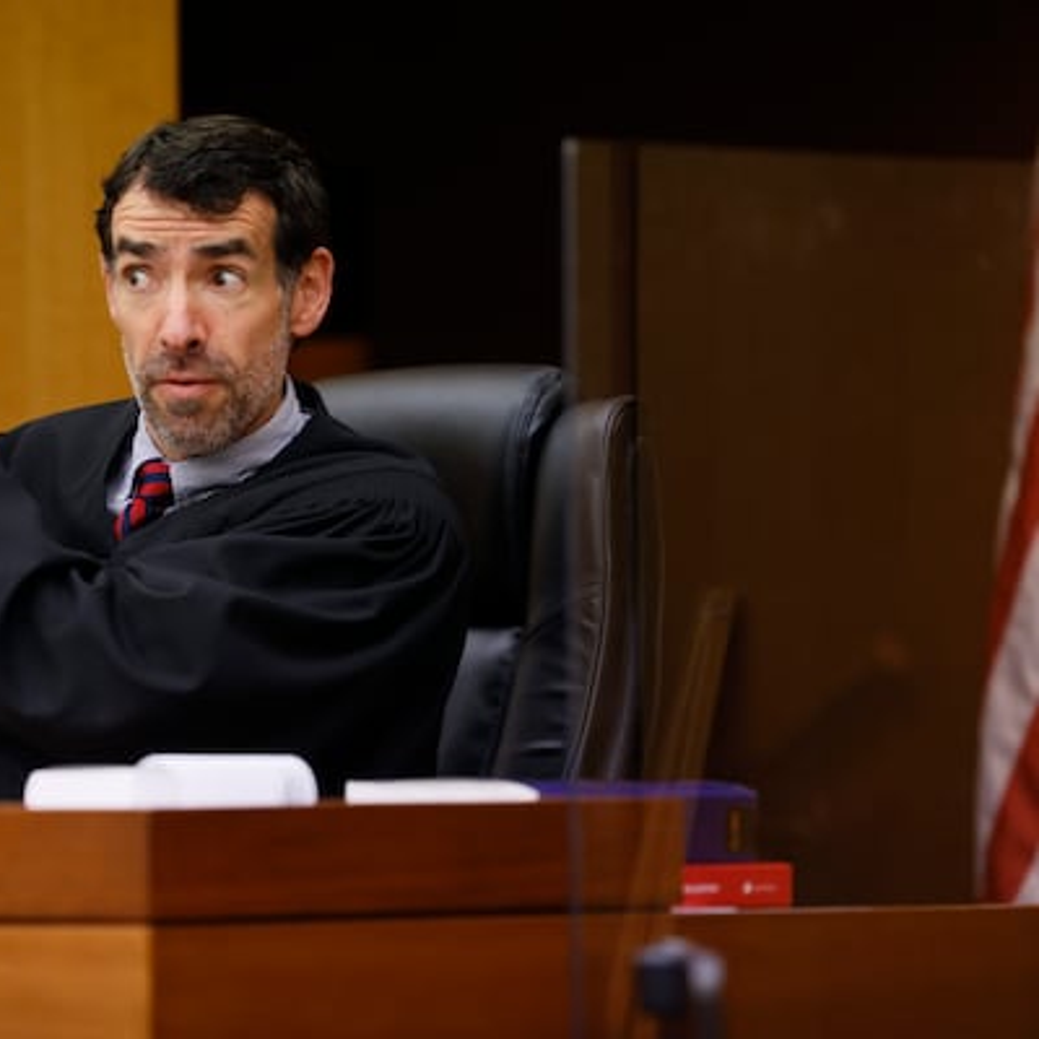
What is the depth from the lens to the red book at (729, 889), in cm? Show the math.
Edge pixels: (680, 887), (794, 884)
Real size parallel to the image plane ≈ 8.4 cm
Apparent size = √((794 - 680)² + (887 - 884)²) = 114 px
Focal length ≈ 9290 px
Distance = focal length × real size / apparent size = 9290 × 8.4 / 114 = 684.5 cm
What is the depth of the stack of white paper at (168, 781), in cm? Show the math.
Edge pixels: (25, 781), (317, 781)
Real size parallel to the image plane ≈ 21.4 cm
Apparent size = 317 - 25 = 292 px
Distance = focal length × real size / apparent size = 9290 × 21.4 / 292 = 680.8 cm
